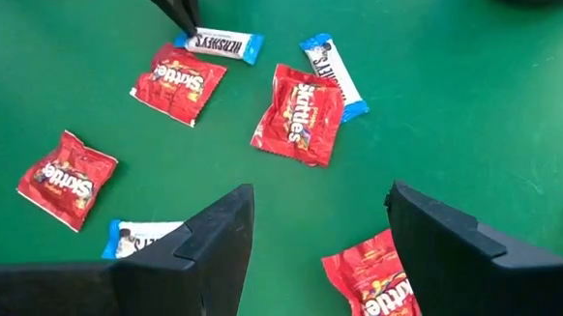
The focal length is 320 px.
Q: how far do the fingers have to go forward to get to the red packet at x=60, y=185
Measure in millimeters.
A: 161
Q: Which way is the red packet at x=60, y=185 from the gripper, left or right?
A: left
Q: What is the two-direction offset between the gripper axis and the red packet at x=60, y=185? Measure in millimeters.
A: left by 229 / down by 83
